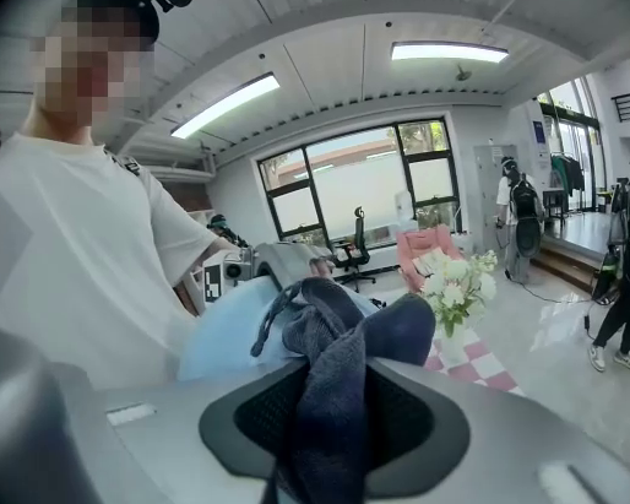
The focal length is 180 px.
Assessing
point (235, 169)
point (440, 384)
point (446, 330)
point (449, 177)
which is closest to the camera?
point (440, 384)

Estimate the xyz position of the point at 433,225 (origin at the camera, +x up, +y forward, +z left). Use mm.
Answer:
(535, 3019, -2170)

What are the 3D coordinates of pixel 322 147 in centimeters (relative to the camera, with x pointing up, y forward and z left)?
(188.4, 314.8, -11.3)

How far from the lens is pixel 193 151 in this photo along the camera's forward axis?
2717 mm

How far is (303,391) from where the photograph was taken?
0.084m

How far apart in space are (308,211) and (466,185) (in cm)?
288.8

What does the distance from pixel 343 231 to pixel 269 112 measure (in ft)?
7.588

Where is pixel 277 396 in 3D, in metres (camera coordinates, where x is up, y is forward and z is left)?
(-0.065, 0.070, 0.019)

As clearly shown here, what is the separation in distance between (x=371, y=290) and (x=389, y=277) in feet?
1.510

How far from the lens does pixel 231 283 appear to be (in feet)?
0.710

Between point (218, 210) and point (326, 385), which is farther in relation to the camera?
point (218, 210)

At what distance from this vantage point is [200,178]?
308.5 centimetres

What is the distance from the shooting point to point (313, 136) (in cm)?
296.2

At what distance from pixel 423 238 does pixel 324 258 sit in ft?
6.969

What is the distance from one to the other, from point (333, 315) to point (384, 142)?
362.4 centimetres

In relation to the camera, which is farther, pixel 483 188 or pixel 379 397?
pixel 483 188

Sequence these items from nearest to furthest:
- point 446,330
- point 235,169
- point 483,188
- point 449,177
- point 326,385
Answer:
point 326,385 < point 446,330 < point 483,188 < point 449,177 < point 235,169

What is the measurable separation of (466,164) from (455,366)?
3463 mm

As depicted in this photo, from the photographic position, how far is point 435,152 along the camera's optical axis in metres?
2.706

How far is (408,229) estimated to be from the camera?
2.662 metres

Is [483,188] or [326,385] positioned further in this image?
[483,188]

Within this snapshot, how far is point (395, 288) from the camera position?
8.561ft

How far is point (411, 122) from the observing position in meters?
2.680
